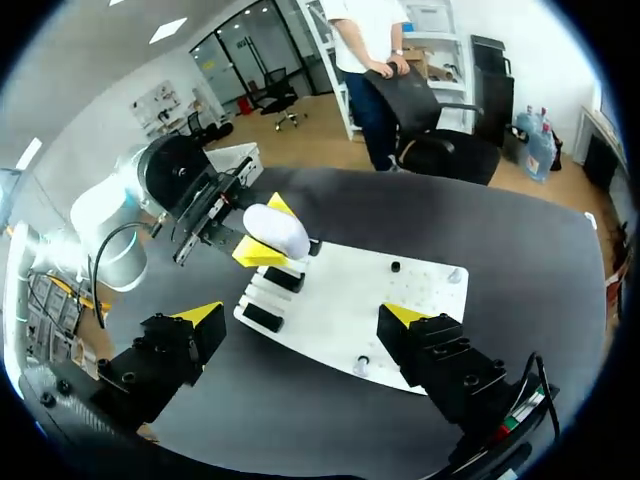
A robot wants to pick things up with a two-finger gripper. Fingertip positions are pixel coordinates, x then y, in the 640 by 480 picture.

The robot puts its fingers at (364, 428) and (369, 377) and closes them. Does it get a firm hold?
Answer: No

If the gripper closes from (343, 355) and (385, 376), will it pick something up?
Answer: Yes

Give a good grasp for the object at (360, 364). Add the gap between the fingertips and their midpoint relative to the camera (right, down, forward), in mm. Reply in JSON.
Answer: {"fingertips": [[346, 365], [378, 365]], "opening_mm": 35, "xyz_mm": [57, 141, 189]}

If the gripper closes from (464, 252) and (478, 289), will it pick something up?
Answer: No

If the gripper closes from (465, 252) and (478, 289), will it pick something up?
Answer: No

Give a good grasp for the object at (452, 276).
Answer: [[452, 265], [457, 287]]

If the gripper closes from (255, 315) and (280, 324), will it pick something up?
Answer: No

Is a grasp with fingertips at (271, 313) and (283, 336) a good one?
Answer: No

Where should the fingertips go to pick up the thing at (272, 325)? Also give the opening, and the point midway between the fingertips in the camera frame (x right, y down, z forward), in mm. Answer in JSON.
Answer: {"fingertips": [[260, 333], [274, 306]], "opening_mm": 42, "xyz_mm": [-54, 116, 263]}

